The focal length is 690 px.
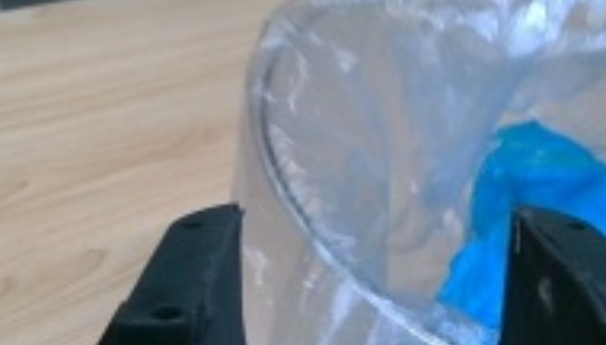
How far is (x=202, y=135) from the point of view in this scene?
1.338 feet

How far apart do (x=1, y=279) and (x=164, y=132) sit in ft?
0.425

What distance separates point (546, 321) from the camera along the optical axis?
0.287 feet

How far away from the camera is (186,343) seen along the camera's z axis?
7.1 cm

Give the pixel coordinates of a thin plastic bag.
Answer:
(381, 81)

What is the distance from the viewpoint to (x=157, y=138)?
1.318 feet

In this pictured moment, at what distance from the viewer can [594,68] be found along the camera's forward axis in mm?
226

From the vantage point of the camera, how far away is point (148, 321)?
2.82 inches

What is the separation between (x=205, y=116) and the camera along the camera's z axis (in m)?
0.422

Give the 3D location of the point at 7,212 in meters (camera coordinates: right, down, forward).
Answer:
(-0.147, 0.020, 0.345)

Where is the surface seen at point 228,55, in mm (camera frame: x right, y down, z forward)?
(-50, -77, 474)

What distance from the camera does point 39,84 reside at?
16.80 inches

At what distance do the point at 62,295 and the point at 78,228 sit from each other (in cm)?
4.2
